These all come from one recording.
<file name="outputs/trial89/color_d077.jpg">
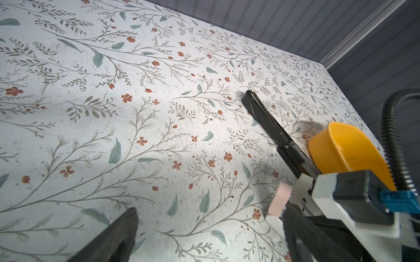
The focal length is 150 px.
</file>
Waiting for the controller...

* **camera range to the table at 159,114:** 0.256 m
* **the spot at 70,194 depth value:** 0.165 m
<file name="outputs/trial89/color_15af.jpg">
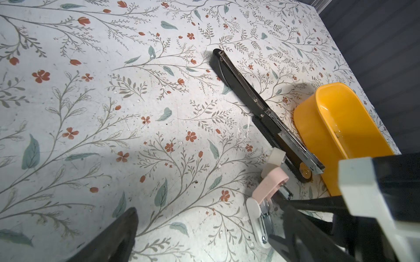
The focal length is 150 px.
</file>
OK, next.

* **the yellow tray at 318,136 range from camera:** 0.273 m
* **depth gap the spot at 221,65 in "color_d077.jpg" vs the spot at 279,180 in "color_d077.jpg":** 0.110 m
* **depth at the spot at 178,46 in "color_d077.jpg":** 0.365 m
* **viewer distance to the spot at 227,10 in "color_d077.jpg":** 0.507 m
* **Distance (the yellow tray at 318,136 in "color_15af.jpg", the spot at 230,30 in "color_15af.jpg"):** 0.290 m
